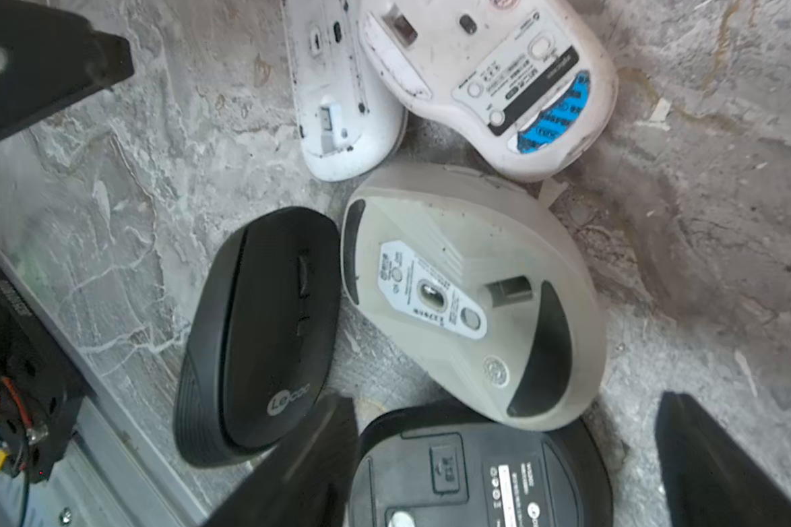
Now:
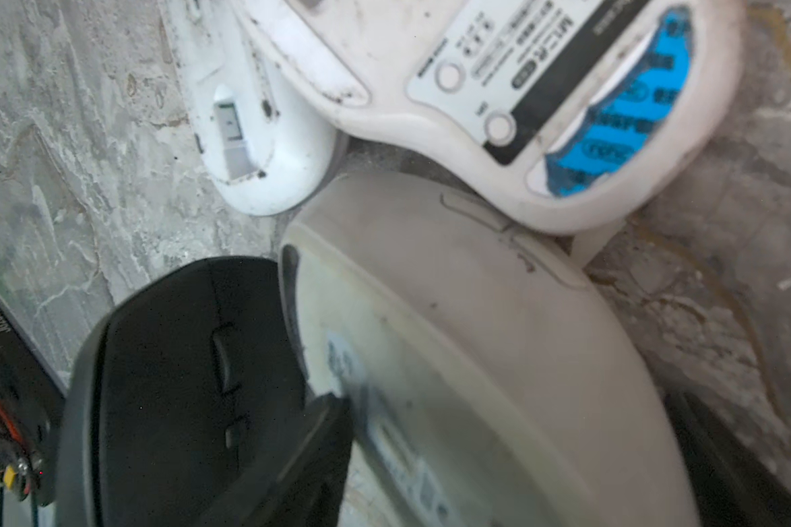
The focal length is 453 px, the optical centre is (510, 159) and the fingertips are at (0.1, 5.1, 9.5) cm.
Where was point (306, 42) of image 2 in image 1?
[401, 62]
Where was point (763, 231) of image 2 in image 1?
[639, 185]
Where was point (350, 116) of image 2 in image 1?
[419, 104]
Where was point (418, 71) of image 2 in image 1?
[459, 85]
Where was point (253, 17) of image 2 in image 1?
[372, 46]
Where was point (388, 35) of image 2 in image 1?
[446, 65]
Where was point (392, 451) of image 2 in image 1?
[428, 302]
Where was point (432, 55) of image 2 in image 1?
[467, 78]
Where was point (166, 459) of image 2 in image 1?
[264, 331]
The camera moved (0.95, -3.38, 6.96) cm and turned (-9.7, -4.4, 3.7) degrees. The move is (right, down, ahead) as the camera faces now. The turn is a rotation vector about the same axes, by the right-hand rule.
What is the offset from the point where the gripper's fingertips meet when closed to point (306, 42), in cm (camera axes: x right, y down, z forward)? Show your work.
Match in image 1: (401, 62)
Lens distortion: small
Without the rotation = (401, 62) rotated by (9.7, 4.4, -3.7) degrees = (424, -13)
Shift in x = 424 - 306 = 118 px
Pixels from centre = 424 - 510 = -86 px
Depth = (focal length × move right - pixels from centre × move ahead) / shift = (453 × 0.95 - (-86) × 6.96) / 118 = (430.35 - (-598.56)) / 118 = 1028.91 / 118 = 8.7 cm
Right of the camera ≈ -3.9 cm
Down from the camera ≈ -2.1 cm
From the fingertips = (right, down, depth) - fingertips = (-3.9, -2.1, 8.7) - (0.1, 5.1, 9.5) = (-4.0, -7.2, -0.8) cm
Between the fingers? no
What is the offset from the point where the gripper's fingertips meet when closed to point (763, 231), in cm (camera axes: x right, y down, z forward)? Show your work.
Match in image 1: (639, 185)
Lens distortion: small
Without the rotation = (639, 185) rotated by (9.7, 4.4, -3.7) degrees = (677, 98)
Shift in y = 98 - 231 = -133 px
Pixels from centre = 98 - 159 = -61 px
Depth = (focal length × move down - pixels from centre × move ahead) / shift = (453 × (-3.38) - (-61) × 6.96) / (-133) = (-1531.14 - (-424.56)) / (-133) = -1106.58 / (-133) = 8.3 cm
Right of the camera = (x - centre x) × depth / focal length = (763 - 510) × 8.3 / 453 = 4.6 cm
Down from the camera = (y - centre y) × depth / focal length = (231 - 159) × 8.3 / 453 = 1.3 cm
From the fingertips = (right, down, depth) - fingertips = (4.6, 1.3, 8.3) - (0.1, 5.1, 9.5) = (4.5, -3.8, -1.2) cm
Between the fingers? no
